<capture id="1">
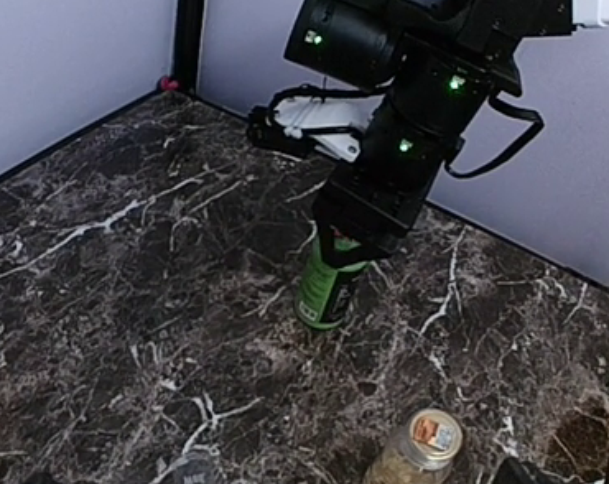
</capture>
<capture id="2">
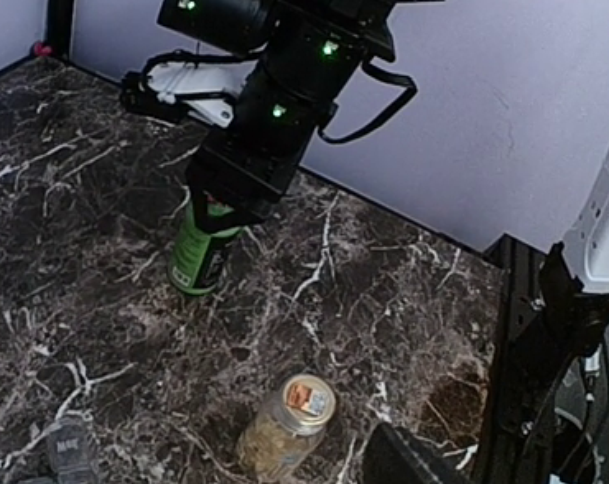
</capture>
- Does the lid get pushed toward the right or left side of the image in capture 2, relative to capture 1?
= left
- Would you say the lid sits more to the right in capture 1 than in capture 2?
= yes
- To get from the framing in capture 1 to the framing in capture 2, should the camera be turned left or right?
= right
